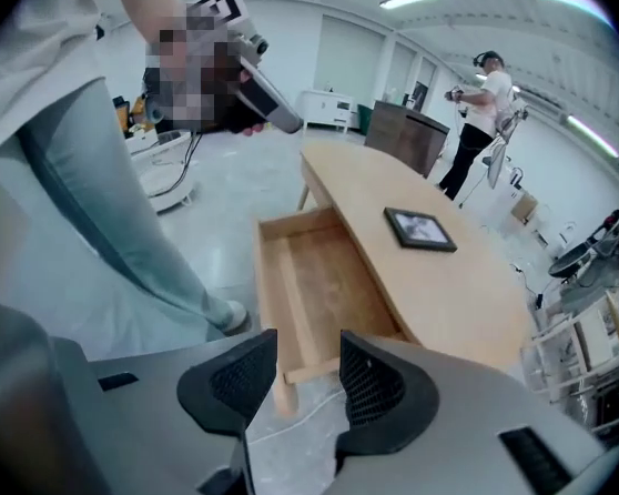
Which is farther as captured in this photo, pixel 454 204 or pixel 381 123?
pixel 381 123

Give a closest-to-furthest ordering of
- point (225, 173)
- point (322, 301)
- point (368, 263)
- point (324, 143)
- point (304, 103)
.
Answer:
point (368, 263)
point (322, 301)
point (324, 143)
point (225, 173)
point (304, 103)

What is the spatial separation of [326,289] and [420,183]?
0.55m

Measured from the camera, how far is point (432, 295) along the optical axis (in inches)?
8.83

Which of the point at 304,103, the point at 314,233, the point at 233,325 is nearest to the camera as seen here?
the point at 314,233

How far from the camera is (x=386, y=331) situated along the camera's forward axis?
0.28 m

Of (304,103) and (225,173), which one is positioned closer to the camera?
(225,173)

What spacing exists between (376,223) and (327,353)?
10.43 inches

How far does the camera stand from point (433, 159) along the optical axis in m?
1.55

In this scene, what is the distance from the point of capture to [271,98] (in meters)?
0.14

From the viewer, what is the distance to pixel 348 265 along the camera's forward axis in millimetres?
381

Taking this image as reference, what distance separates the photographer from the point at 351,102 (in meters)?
2.78

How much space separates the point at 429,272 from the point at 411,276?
48mm

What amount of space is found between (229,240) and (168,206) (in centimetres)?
55.8

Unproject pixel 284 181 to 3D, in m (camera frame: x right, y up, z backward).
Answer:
(-0.204, 0.547, -1.318)

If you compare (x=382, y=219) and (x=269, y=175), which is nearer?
(x=382, y=219)

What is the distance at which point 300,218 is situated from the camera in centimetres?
41.4

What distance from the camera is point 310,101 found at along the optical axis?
259.4 cm

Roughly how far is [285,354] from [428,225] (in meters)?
0.40

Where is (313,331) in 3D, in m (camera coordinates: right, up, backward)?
(0.008, -0.157, -0.293)

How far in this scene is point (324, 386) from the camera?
462 mm

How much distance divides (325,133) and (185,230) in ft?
10.08

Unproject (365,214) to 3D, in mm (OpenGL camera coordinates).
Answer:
(119, 69, -341)
